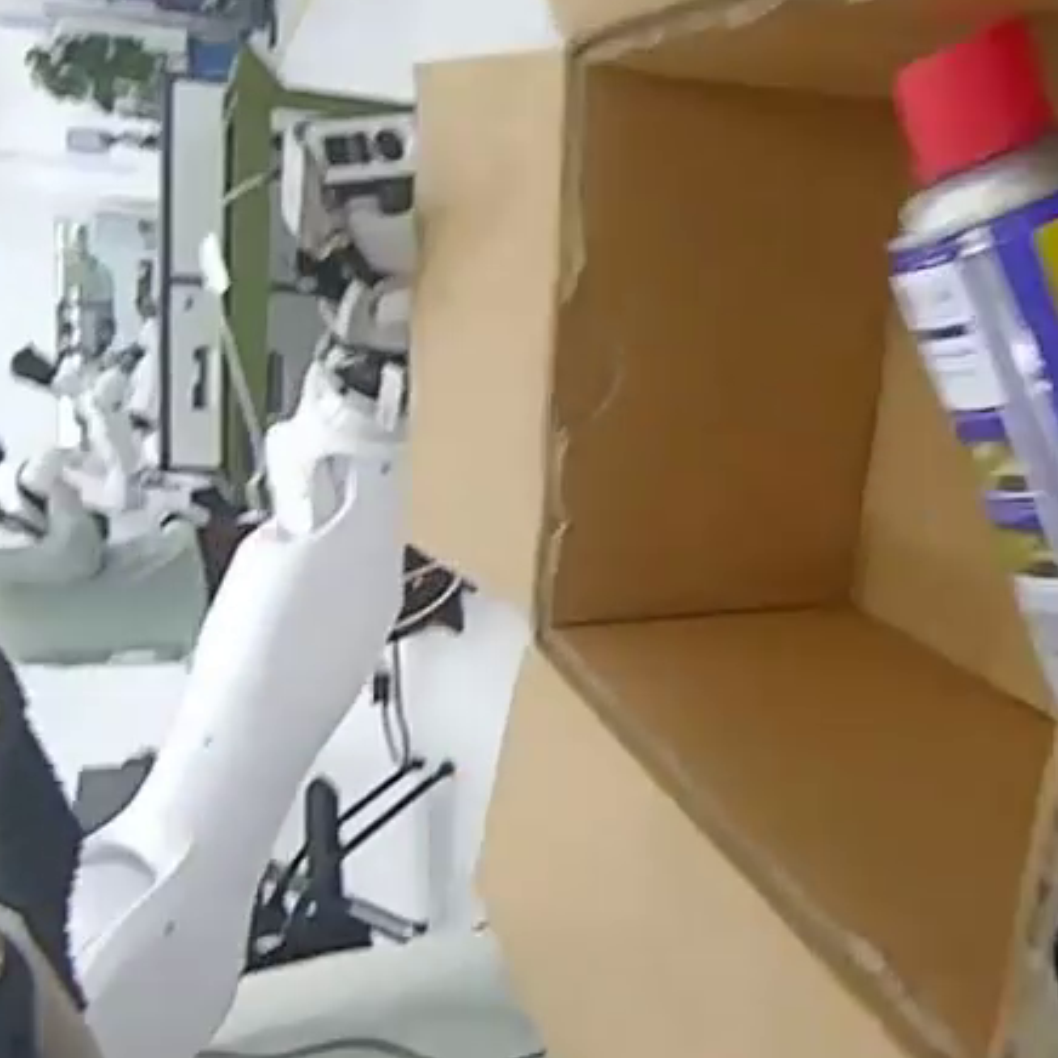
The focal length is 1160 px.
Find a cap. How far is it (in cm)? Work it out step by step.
Location: (971, 95)
Endpoints: (904, 127), (1039, 73)
Size in pixels = sqrt((1039 - 904)^2 + (127 - 73)^2) = 145 px
Real size: about 3.4 cm
Distance from the camera = focal length * real size / size in pixels = 1160 * 3.4 / 145 = 27.2 cm
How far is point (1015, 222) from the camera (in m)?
0.272
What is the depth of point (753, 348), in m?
0.487
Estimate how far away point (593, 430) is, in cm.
47.3
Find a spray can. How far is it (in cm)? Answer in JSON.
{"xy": [1025, 229], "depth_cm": 27.1}
